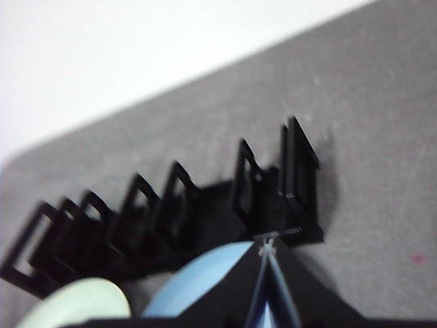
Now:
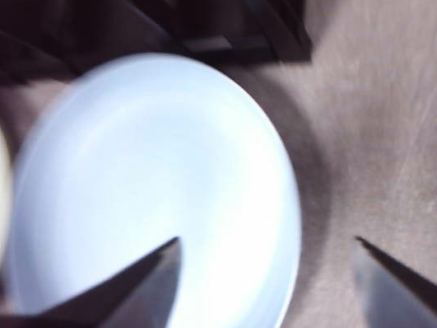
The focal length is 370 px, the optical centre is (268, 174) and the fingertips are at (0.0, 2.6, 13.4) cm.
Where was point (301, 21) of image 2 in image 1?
[316, 220]
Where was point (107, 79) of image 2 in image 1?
[207, 258]
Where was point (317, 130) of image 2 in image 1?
[331, 276]
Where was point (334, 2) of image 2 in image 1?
[332, 212]
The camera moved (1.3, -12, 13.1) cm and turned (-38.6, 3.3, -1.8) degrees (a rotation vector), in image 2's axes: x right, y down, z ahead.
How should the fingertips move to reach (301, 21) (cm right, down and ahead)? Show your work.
Same point in image 1: (316, 220)
Lens distortion: small
With the camera's turn undone = (316, 220) rotated by (38.6, -3.3, 1.8) degrees = (302, -51)
Disparity in y = -51 − 21 = -72 px
Pixels from centre = -51 − 174 = -225 px
Depth = (focal length × move down − pixels from centre × move ahead) / disparity = (370 × (-12) − (-225) × 13.1) / (-72) = (-4440 − (-2947.5)) / (-72) = -1492.5 / (-72) = 20.7 cm
Right of the camera = (x − centre x) × depth / focal length = (301 − 268) × 20.7 / 370 = 1.8 cm
Down from the camera = (y − centre y) × depth / focal length = (21 − 174) × 20.7 / 370 = -8.6 cm
Offset = (right, down, depth) − fingertips = (1.8, -8.6, 20.7) − (0.0, 2.6, 13.4) = (1.8, -11.2, 7.3) cm
Between the fingers? no
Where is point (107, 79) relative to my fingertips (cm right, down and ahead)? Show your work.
Same point in image 1: (207, 258)
Lens distortion: small
With the camera's turn undone = (207, 258) rotated by (38.6, -3.3, 1.8) degrees = (179, -8)
Disparity in y = -8 − 79 = -87 px
Pixels from centre = -8 − 174 = -182 px
Depth = (focal length × move down − pixels from centre × move ahead) / disparity = (370 × (-12) − (-182) × 13.1) / (-87) = (-4440 − (-2384.2)) / (-87) = -2055.8 / (-87) = 23.6 cm
Right of the camera = (x − centre x) × depth / focal length = (107 − 268) × 23.6 / 370 = -10.3 cm
Down from the camera = (y − centre y) × depth / focal length = (79 − 174) × 23.6 / 370 = -6.1 cm
Offset = (right, down, depth) − fingertips = (-10.3, -6.1, 23.6) − (0.0, 2.6, 13.4) = (-10.3, -8.7, 10.2) cm
Between the fingers? no
